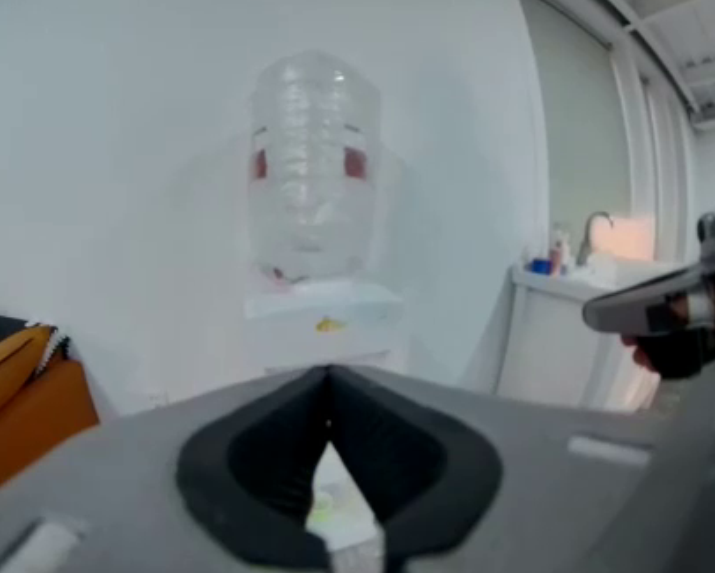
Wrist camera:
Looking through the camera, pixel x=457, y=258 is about 953mm away.
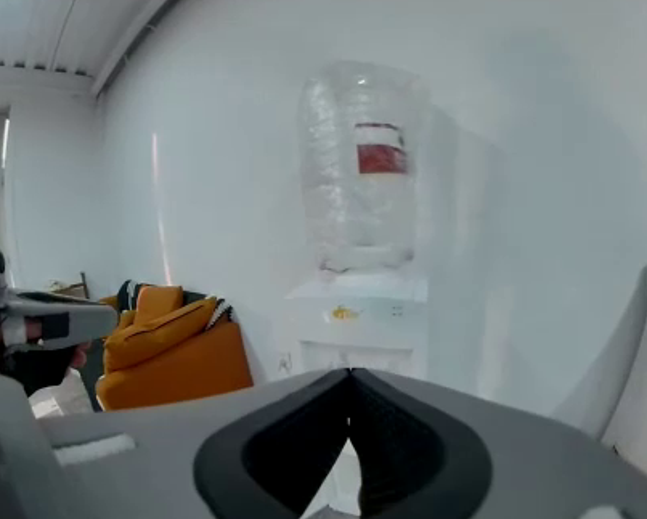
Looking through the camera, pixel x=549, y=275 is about 520mm away.
